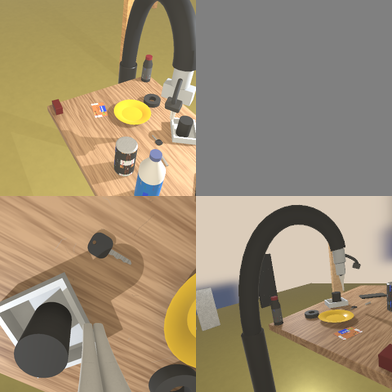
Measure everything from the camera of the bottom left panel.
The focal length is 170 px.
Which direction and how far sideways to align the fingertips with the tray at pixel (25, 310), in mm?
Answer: Left 74 millimeters.
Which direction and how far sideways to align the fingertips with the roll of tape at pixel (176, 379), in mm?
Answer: Right 119 millimeters.
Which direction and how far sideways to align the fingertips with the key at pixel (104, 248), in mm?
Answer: Right 18 millimeters.
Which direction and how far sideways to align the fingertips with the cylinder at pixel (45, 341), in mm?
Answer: Left 38 millimeters.
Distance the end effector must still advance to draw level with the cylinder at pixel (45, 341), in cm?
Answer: About 1.8 centimeters.
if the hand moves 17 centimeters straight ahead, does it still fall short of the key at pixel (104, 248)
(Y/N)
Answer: N.
